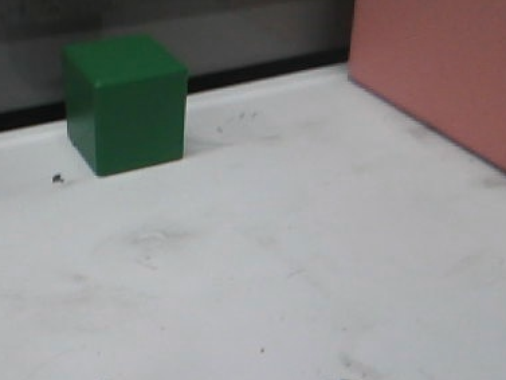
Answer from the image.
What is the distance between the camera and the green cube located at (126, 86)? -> Measured from the camera, the green cube located at (126, 86) is 30.7 centimetres away.
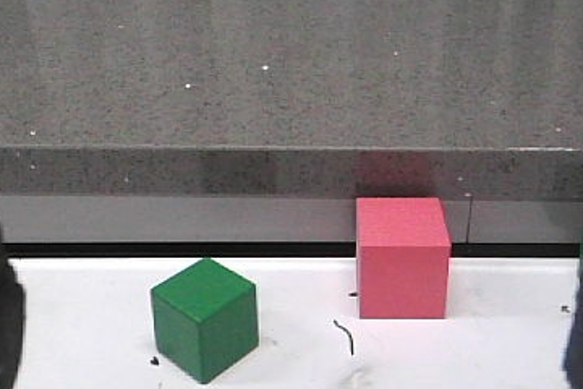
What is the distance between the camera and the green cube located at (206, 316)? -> Measured from the camera, the green cube located at (206, 316) is 46.9 centimetres away.
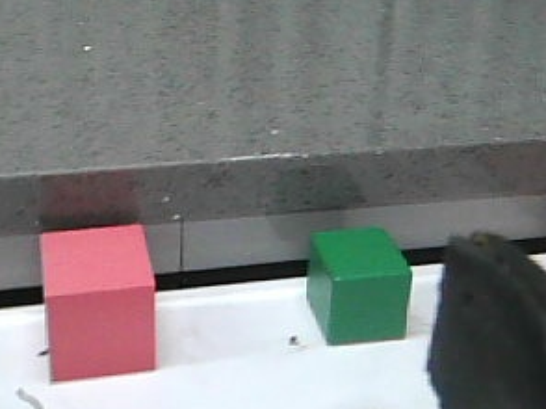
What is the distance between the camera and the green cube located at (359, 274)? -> Measured from the camera, the green cube located at (359, 274) is 52.1 centimetres away.
